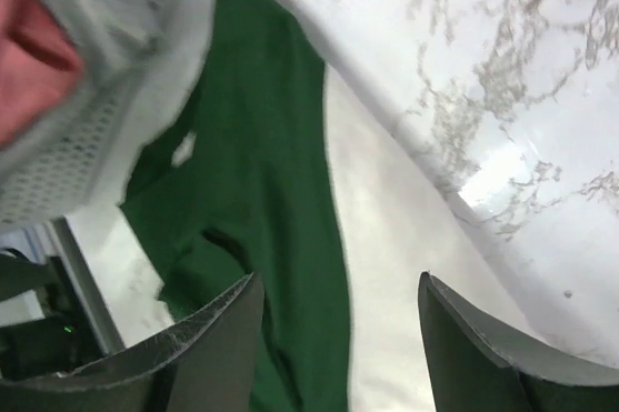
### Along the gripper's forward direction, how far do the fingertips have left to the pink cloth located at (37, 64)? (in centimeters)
~15.9 centimeters.

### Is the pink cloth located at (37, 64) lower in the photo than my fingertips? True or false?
False.

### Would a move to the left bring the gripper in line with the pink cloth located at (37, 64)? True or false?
True.

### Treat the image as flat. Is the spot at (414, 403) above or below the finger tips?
Below.

